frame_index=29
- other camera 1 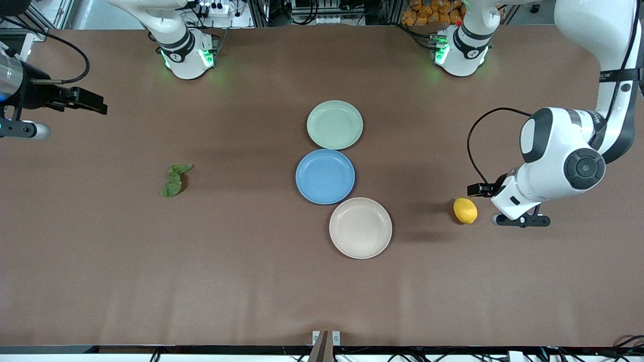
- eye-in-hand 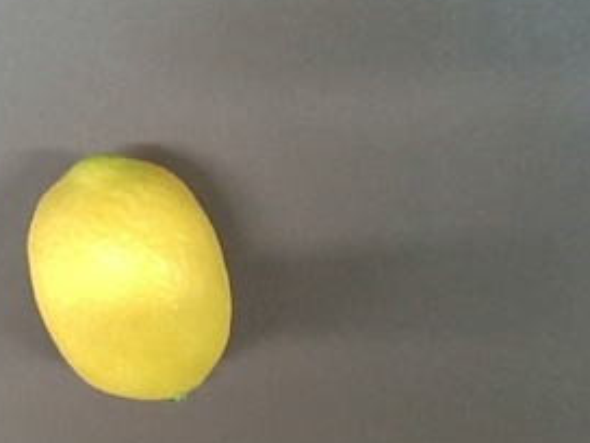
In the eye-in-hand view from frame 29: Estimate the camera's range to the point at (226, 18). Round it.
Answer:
29 cm
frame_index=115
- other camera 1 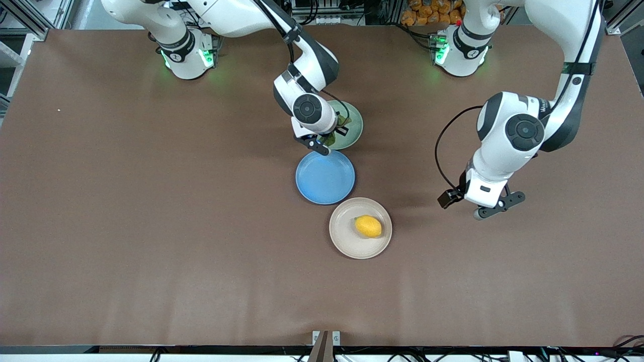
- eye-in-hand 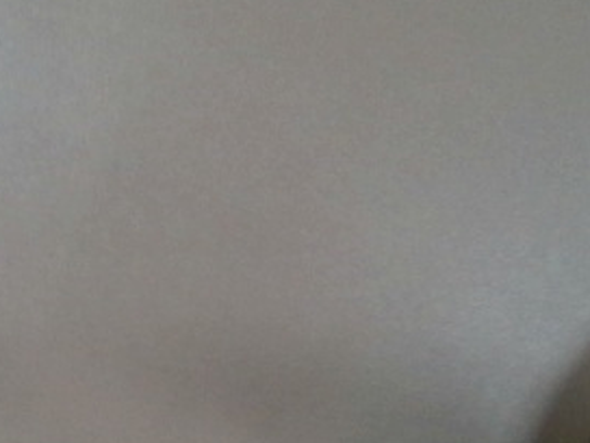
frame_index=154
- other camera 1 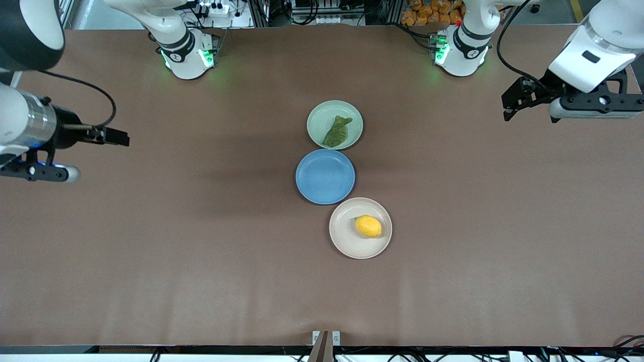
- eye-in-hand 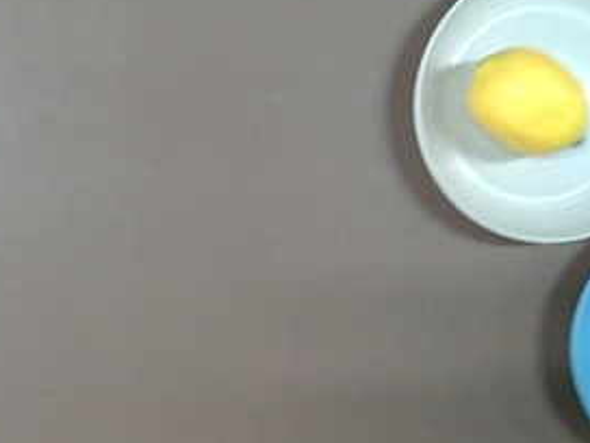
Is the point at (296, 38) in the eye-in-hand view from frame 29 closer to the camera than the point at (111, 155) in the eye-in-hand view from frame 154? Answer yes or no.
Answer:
yes
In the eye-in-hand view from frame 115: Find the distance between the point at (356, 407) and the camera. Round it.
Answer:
32 cm
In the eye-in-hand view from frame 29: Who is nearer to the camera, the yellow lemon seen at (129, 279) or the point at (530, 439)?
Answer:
the yellow lemon seen at (129, 279)
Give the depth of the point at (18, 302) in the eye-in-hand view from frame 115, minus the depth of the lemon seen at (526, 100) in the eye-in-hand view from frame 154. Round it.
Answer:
-29 cm
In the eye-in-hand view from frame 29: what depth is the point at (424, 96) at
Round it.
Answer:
31 cm
